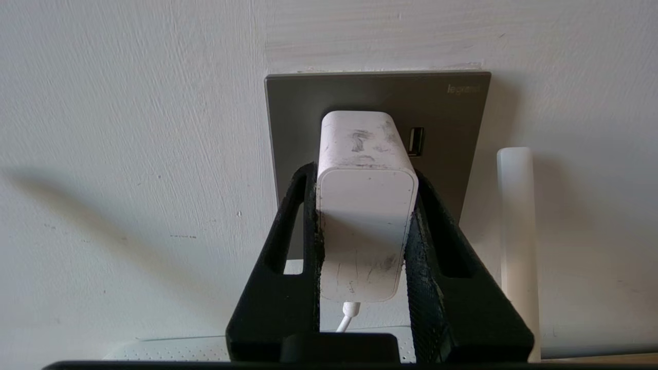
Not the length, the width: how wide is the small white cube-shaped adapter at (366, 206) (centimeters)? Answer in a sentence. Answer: The estimated width of the small white cube-shaped adapter at (366, 206) is 3.0 cm.
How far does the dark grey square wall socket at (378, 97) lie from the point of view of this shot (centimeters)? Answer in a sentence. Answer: The z-distance from the camera to the dark grey square wall socket at (378, 97) is 12.9 cm.
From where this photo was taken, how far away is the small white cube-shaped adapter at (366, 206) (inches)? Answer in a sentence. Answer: From the lens, the small white cube-shaped adapter at (366, 206) is about 4.0 in away.
